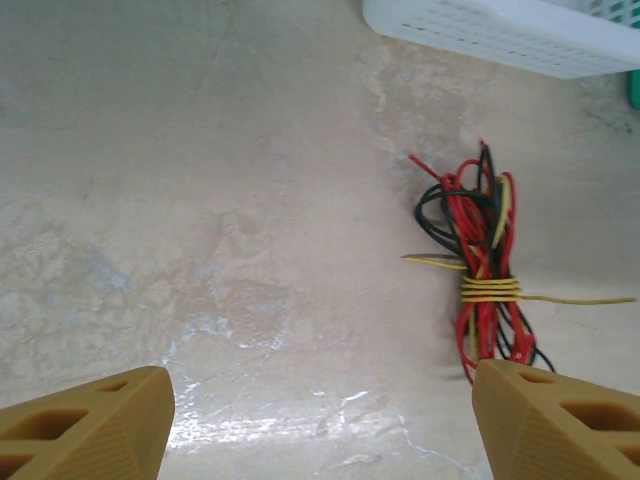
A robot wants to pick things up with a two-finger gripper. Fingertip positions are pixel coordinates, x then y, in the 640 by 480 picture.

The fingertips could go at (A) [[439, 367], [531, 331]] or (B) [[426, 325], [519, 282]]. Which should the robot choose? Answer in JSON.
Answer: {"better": "B", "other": "off_balance"}

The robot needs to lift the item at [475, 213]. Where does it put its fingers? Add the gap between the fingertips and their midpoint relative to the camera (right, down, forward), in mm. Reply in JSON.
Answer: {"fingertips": [[419, 252], [516, 218]], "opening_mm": 90, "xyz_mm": [113, -2, 285]}

